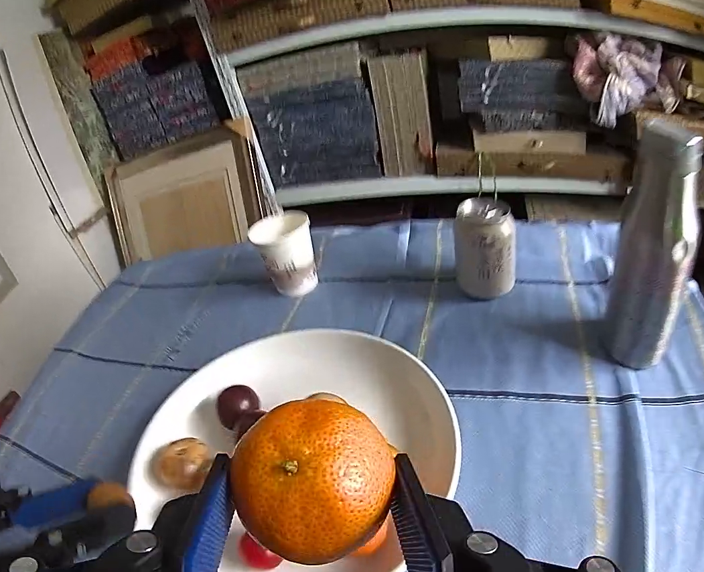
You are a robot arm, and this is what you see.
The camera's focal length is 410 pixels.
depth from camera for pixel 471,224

38.9 cm.

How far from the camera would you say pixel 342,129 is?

125.1 cm.

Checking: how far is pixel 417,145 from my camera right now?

124.0 cm.

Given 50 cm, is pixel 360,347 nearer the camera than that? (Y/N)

Y.

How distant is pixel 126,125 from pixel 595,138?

166.1 cm.

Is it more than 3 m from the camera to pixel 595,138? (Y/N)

N.

